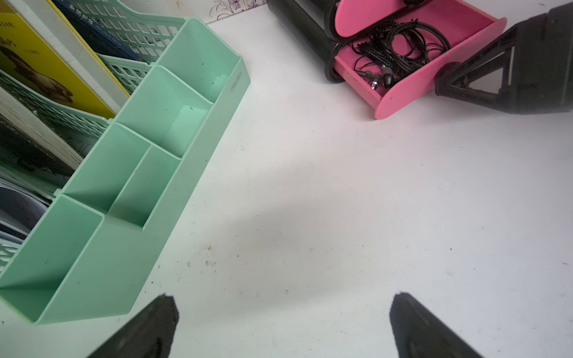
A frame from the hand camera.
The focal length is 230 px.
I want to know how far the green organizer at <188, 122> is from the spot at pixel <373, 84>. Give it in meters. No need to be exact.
~0.24 meters.
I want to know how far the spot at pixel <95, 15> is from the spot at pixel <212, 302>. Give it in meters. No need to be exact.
~0.42 meters.
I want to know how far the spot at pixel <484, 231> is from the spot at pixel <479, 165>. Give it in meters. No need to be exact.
~0.07 meters.
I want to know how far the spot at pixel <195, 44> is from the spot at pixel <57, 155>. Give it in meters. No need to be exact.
~0.22 meters.
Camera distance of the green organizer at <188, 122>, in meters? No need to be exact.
~0.31 meters.
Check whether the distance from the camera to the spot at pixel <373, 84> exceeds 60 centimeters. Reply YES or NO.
NO.
